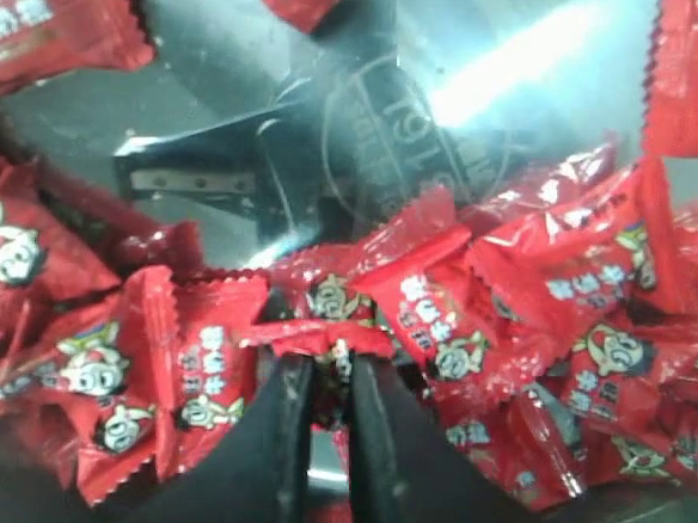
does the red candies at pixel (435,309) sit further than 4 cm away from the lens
yes

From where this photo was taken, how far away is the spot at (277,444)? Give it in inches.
3.2 in

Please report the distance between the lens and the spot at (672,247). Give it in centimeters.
10.4 cm

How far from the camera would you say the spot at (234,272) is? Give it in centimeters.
12.3 cm

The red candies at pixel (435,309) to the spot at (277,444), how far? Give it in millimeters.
35 mm

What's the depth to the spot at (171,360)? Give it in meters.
0.112 m

